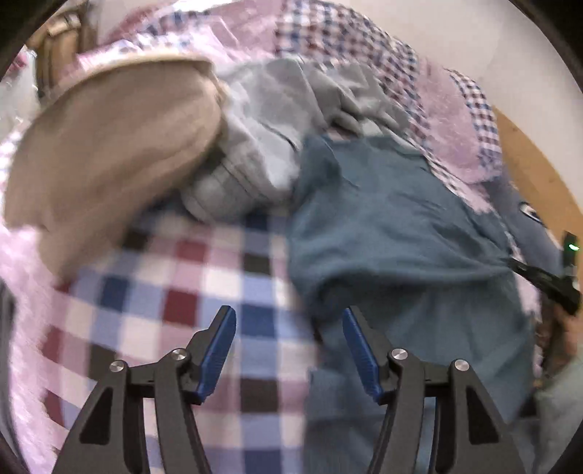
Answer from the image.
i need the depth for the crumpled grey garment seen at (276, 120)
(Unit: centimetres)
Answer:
24.6 cm.
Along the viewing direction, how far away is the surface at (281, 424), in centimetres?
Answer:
10.5 cm.
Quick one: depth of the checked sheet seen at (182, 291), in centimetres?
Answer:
13.3 cm.
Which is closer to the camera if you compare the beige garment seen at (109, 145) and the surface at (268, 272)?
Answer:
The beige garment seen at (109, 145).
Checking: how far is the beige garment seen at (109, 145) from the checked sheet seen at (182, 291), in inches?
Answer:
4.1 in.
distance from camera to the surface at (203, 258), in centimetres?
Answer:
15.7 cm.
